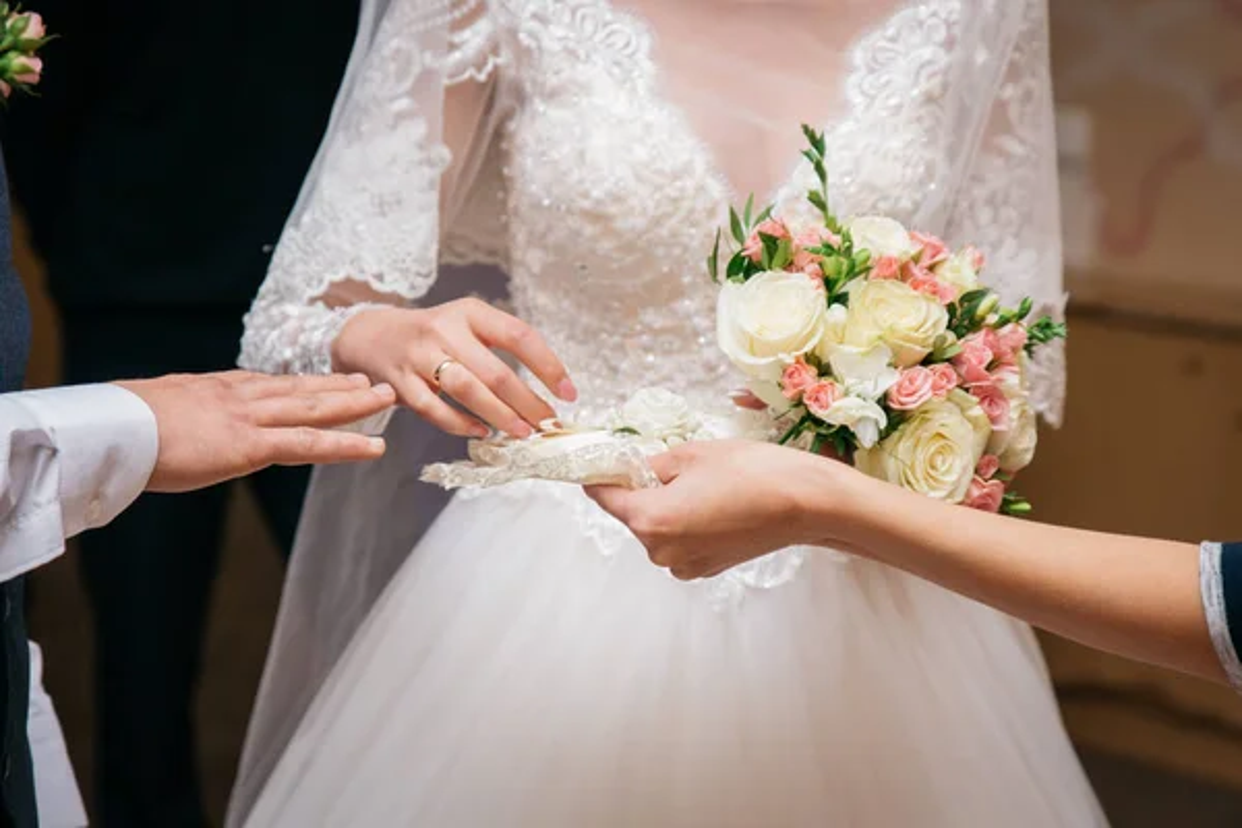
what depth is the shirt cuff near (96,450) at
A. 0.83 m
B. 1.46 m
B
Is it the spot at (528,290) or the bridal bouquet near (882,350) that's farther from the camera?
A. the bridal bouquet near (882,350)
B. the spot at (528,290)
B
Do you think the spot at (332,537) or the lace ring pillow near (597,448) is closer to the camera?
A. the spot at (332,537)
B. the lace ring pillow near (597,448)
B
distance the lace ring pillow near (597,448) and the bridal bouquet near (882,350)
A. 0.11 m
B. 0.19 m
B
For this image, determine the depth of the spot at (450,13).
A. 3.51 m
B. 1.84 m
B
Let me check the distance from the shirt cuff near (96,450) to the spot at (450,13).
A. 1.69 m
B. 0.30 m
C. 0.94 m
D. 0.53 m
D
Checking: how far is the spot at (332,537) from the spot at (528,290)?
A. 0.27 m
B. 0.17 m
A
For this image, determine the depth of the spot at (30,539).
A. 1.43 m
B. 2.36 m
A
